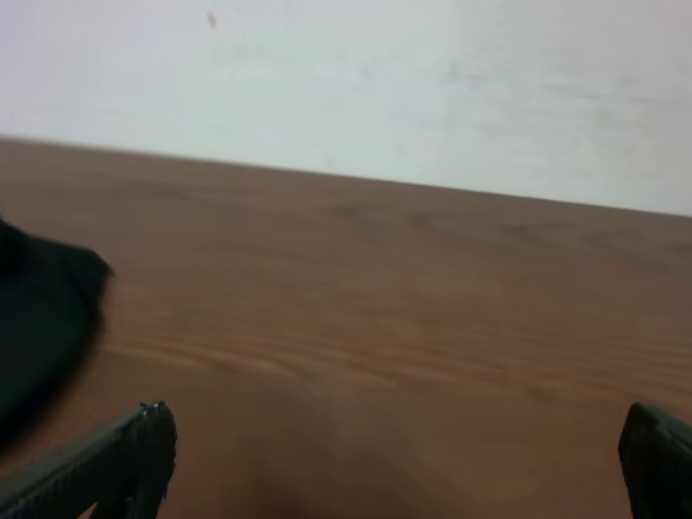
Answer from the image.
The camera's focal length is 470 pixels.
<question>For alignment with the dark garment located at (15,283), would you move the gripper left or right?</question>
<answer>The answer is left.</answer>
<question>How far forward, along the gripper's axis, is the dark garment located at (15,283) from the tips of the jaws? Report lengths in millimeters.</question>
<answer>Around 192 mm to go.</answer>
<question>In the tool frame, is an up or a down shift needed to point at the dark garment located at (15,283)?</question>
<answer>Move down.</answer>
